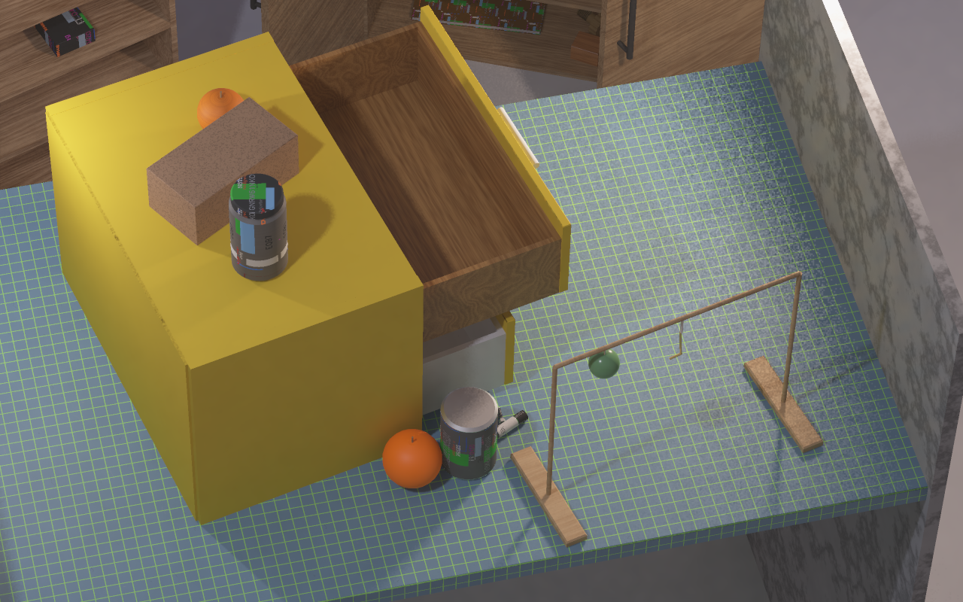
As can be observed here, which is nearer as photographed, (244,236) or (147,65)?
(244,236)

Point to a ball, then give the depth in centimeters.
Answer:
(604, 364), 482.4 centimeters

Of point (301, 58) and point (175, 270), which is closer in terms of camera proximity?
point (175, 270)

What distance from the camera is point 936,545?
6.130 metres

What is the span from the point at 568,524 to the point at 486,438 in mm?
153

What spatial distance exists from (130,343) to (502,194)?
0.524 metres

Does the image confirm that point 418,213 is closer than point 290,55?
Yes

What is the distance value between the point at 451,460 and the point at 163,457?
1.233ft

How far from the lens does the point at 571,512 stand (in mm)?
4984

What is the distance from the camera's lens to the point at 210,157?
484.5 centimetres

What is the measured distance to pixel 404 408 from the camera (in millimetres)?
4991

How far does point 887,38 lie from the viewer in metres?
6.826

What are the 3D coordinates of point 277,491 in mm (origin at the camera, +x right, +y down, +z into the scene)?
(-263, 247, 4999)

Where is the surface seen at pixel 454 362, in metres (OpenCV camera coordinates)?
(-0.035, 0.080, 5.018)

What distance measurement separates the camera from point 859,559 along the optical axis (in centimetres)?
545.4

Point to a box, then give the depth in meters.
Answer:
[217,165], 4.837 meters

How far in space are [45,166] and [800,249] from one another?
161.8cm

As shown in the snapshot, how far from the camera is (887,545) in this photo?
5290mm

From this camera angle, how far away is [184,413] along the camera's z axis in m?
4.824
